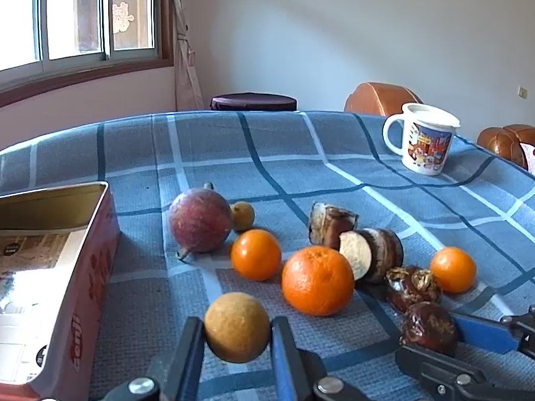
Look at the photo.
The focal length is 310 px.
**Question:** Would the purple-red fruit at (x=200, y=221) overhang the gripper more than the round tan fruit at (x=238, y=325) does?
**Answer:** yes

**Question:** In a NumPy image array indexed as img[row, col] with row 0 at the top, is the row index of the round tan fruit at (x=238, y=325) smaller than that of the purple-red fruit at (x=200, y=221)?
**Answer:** no

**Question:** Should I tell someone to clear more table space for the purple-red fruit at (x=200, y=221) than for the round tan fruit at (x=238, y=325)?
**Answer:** yes

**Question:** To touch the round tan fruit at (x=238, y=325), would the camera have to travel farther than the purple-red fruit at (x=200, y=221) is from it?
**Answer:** no

